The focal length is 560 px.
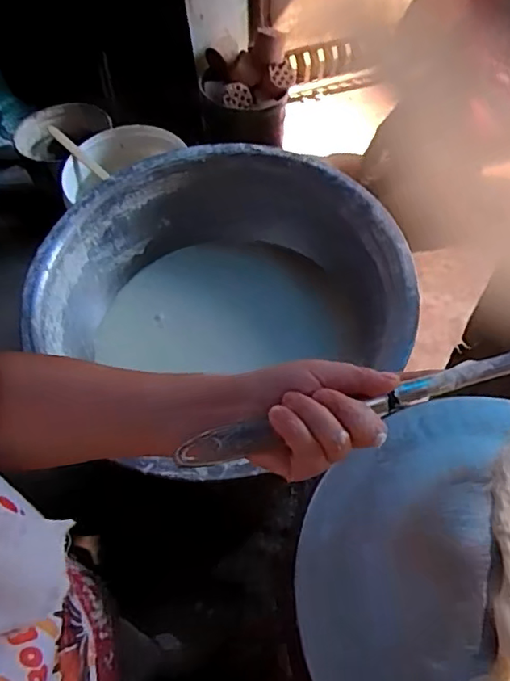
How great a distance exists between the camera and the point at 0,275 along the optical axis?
2.177 m

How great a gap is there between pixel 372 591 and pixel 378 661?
0.053 metres

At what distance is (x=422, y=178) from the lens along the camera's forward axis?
200.5 centimetres

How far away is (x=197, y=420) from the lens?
1.258 feet

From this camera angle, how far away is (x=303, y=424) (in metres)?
0.348

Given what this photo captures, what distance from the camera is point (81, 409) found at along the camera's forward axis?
15.42 inches

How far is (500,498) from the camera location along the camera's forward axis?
0.522 metres

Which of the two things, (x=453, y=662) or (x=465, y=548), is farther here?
(x=465, y=548)

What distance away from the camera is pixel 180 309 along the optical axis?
1.017 metres

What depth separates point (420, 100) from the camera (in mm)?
1973

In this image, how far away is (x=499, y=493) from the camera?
0.525 metres

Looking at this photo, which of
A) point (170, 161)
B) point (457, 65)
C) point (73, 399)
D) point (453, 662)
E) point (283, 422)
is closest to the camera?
point (283, 422)

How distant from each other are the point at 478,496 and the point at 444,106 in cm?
172.3

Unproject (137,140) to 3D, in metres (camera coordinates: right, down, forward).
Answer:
(-0.257, -0.439, 1.243)

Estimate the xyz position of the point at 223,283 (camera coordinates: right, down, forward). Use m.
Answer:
(-0.057, -0.104, 1.038)

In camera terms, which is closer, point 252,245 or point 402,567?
point 402,567

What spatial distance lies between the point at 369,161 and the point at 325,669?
207.7 cm

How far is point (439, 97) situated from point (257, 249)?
124.1 cm

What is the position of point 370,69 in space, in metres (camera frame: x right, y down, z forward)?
(0.482, -1.129, 2.346)

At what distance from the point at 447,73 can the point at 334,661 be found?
1923 millimetres

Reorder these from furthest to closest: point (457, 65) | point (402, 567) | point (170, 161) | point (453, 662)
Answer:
1. point (457, 65)
2. point (170, 161)
3. point (402, 567)
4. point (453, 662)

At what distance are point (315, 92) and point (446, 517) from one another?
233.5 cm
